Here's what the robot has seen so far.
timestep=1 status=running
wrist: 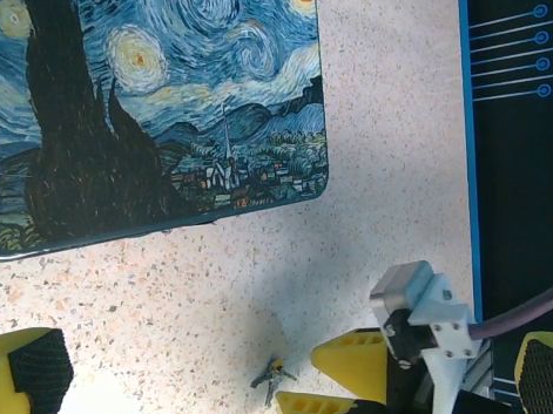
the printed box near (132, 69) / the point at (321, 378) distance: 0.294 m
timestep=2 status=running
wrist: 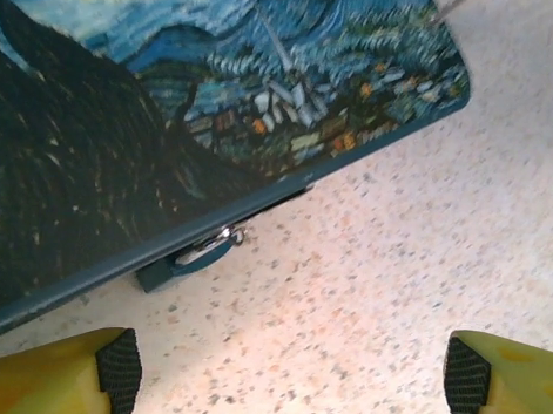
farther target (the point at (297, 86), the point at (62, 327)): The point at (62, 327)
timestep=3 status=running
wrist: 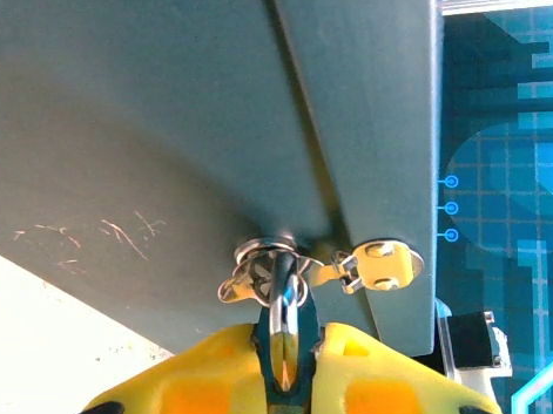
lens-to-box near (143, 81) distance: 0.053 m
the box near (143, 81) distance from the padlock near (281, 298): 0.038 m
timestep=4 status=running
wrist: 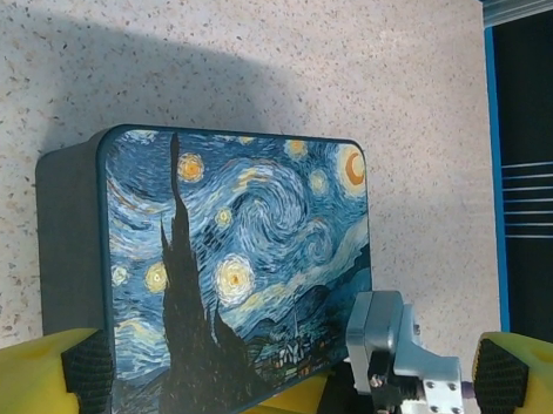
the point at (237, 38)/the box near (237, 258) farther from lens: The point at (237, 38)
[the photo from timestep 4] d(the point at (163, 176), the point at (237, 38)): 0.169 m
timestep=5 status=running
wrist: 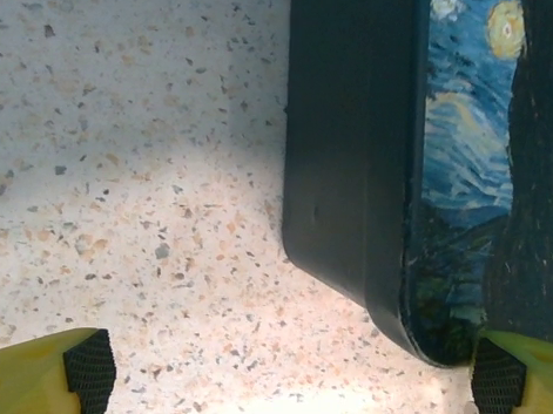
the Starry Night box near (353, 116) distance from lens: 0.108 m
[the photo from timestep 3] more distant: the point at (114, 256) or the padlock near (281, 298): The point at (114, 256)
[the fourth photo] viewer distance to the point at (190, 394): 0.193 m
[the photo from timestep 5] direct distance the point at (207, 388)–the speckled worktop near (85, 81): 0.106 m
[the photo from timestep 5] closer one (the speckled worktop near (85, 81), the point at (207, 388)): The speckled worktop near (85, 81)
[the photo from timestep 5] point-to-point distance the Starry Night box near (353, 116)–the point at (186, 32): 0.066 m
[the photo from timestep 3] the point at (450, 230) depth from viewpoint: 0.620 m
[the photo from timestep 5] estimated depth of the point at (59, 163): 0.134 m
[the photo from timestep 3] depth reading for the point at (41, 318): 0.130 m
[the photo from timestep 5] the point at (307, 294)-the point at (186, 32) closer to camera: The point at (186, 32)
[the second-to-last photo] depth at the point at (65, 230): 0.193 m
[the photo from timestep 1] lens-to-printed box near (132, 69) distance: 0.156 m
